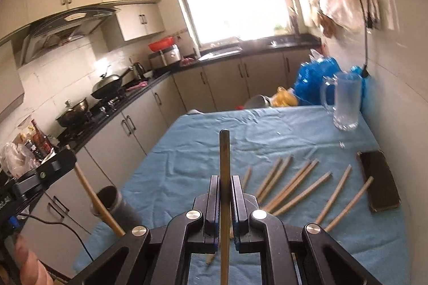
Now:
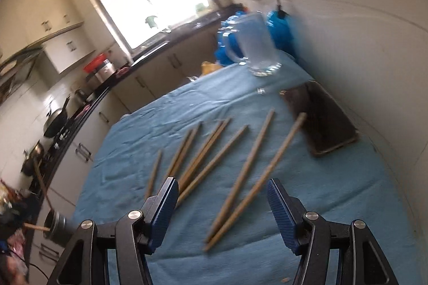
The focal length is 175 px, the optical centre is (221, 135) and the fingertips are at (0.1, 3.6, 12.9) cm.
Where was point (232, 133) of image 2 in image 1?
[318, 174]
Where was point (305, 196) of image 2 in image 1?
[360, 236]
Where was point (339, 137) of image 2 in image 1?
[388, 201]
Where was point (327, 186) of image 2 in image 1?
[372, 233]
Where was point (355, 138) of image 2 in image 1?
[397, 205]
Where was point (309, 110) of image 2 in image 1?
[374, 175]
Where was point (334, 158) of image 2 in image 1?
[382, 216]
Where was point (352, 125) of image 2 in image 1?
[398, 196]
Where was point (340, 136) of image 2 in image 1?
[388, 201]
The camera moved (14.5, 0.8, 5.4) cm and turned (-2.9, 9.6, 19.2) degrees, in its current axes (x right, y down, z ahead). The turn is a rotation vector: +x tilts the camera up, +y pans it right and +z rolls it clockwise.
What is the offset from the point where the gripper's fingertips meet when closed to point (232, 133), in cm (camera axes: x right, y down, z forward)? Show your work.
Same point in image 1: (318, 174)
Lens distortion: too large to triangulate
Depth by eye ≈ 30.8 cm
Right of the camera = (x − centre x) × depth ÷ focal length = (232 − 221) × 30.8 ÷ 175 = 1.9 cm
Down from the camera = (y − centre y) × depth ÷ focal length = (133 − 135) × 30.8 ÷ 175 = -0.4 cm
Offset = (right, down, depth) − fingertips = (1.9, -0.4, 30.8) − (0.1, 3.6, 12.9) = (1.8, -4.0, 17.9) cm
Between the fingers? no
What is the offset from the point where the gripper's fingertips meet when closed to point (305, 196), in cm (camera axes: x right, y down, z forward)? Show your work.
Same point in image 1: (360, 236)
Lens distortion: too large to triangulate
Depth by eye ≈ 17.9 cm
Right of the camera ≈ 9.9 cm
Down from the camera ≈ 7.2 cm
Offset = (right, down, depth) − fingertips = (9.9, 7.2, 17.9) − (0.1, 3.6, 12.9) = (9.8, 3.6, 5.0) cm
Between the fingers? no
